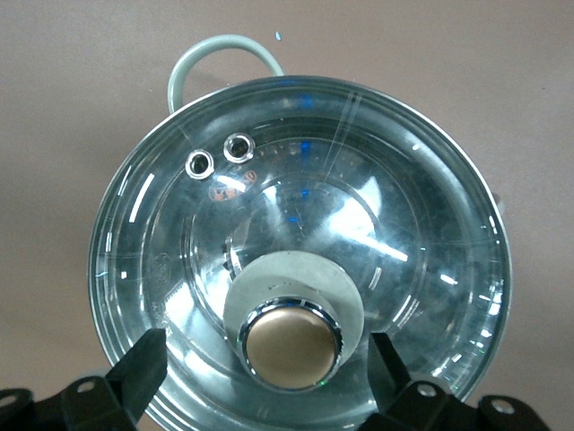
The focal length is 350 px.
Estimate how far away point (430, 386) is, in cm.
10.6
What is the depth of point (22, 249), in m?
0.355
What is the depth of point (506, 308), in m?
0.191
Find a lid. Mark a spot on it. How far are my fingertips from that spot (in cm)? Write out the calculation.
Where the fingertips would meet: at (268, 350), depth ≈ 16.4 cm
Lid: at (303, 166), depth ≈ 21.5 cm
Ahead = object depth - fingertip depth = 21.5 - 16.4 = 5.1 cm
Right of the fingertips ≈ 1.9 cm
Down from the fingertips ≈ -9.5 cm
Straight-line distance = √(ahead² + right² + down²) = √(5.1² + 1.9² + (-9.5)²) = 10.9 cm
